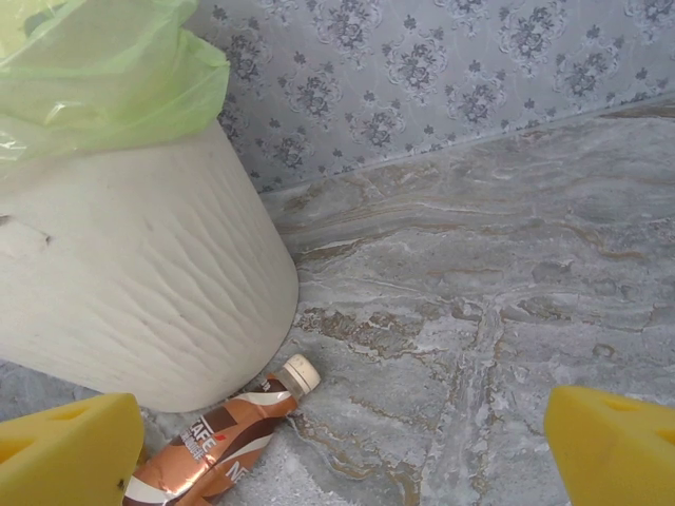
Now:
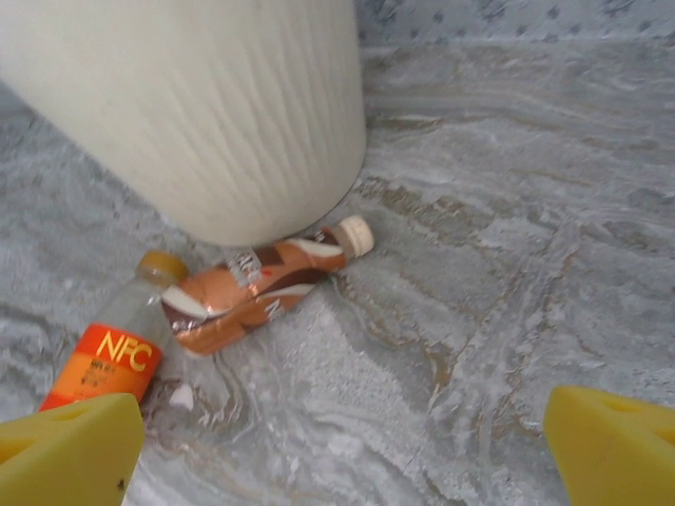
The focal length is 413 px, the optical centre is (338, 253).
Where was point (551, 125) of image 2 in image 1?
[452, 224]
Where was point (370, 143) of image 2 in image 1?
[302, 278]
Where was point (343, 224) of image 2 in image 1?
[286, 366]
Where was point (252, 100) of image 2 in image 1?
[167, 294]
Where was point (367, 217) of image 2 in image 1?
[310, 351]
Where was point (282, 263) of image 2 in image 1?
[234, 423]
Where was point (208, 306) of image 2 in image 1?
[167, 489]
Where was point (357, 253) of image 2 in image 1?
[305, 391]
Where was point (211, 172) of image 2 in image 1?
[147, 359]
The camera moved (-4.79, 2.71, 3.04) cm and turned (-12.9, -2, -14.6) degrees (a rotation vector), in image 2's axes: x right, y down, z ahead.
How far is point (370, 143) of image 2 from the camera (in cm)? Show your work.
In image 1: (302, 278)
Lens distortion: small
With the camera's turn undone = (302, 278) rotated by (12.9, 2, 14.6) degrees = (323, 177)
Parallax in x = 323 - 370 = -47 px
Pixels from centre = 323 - 338 = -15 px
Depth = (focal length * move right - pixels from centre * move ahead) / parallax = (413 * (-4.79) - (-15) * 3.04) / (-47) = (-1978.27 - (-45.6)) / (-47) = -1932.67 / (-47) = 41.1 cm
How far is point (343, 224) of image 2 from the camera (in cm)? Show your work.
In image 1: (286, 366)
Lens distortion: small
With the camera's turn undone = (286, 366) rotated by (12.9, 2, 14.6) degrees = (288, 257)
Parallax in x = 288 - 343 = -55 px
Pixels from centre = 288 - 338 = -50 px
Depth = (focal length * move right - pixels from centre * move ahead) / parallax = (413 * (-4.79) - (-50) * 3.04) / (-55) = (-1978.27 - (-152)) / (-55) = -1826.27 / (-55) = 33.2 cm
